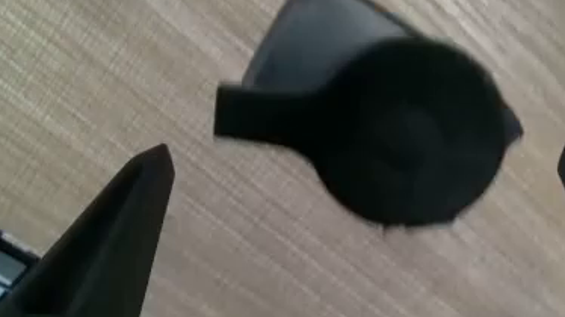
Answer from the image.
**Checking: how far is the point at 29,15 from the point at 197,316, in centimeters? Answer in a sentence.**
The Euclidean distance from the point at 29,15 to the point at 197,316 measures 14.4cm.

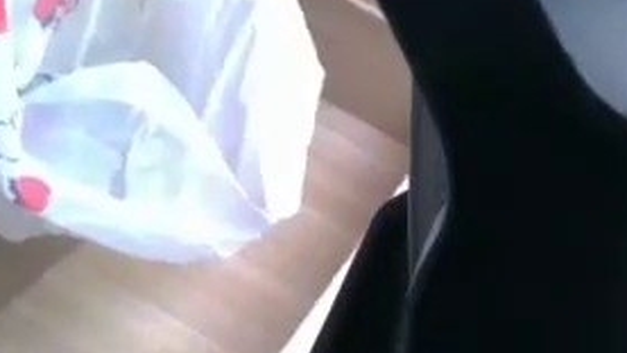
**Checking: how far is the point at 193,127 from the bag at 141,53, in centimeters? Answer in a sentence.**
The Euclidean distance from the point at 193,127 to the bag at 141,53 measures 6.6cm.

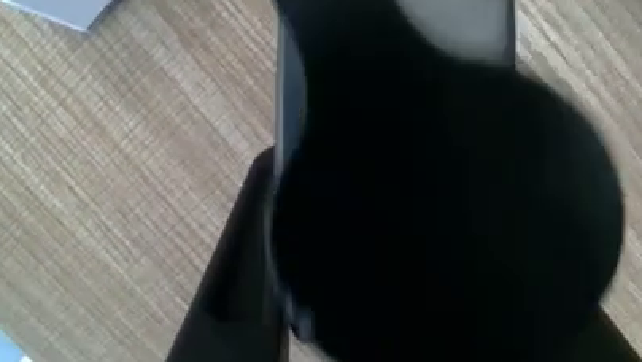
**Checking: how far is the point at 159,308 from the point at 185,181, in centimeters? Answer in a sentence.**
The Euclidean distance from the point at 159,308 to the point at 185,181 measures 4.9cm.

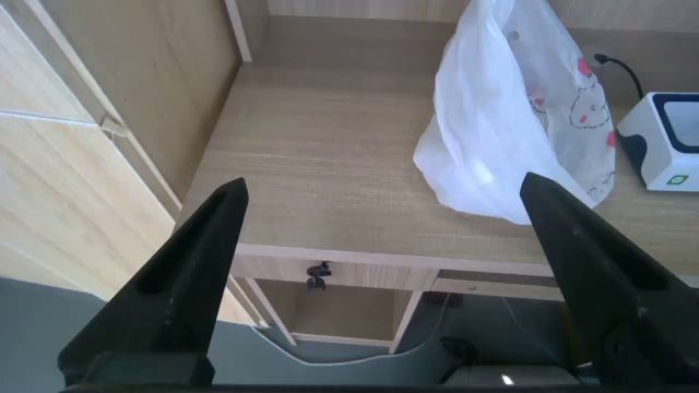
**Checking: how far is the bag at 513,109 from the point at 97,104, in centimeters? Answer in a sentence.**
The Euclidean distance from the bag at 513,109 to the point at 97,104 measures 40.4cm.

